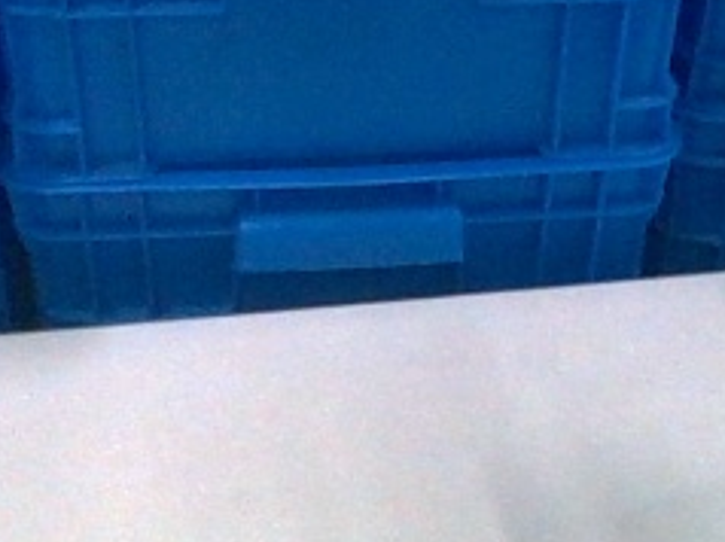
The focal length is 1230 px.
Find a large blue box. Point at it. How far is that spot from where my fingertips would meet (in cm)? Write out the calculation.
Where the fingertips would meet: at (477, 467), depth ≈ 10.0 cm
Large blue box: at (330, 235), depth ≈ 55.7 cm
Forward = object depth - fingertip depth = 55.7 - 10.0 = 45.7 cm
Right of the fingertips ≈ -2.7 cm
Down from the fingertips ≈ -0.2 cm
Distance = √(forward² + right² + down²) = √(45.7² + (-2.7)² + (-0.2)²) = 45.8 cm
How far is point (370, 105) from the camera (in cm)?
54.7
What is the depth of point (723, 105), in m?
0.610
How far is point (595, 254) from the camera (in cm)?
59.6
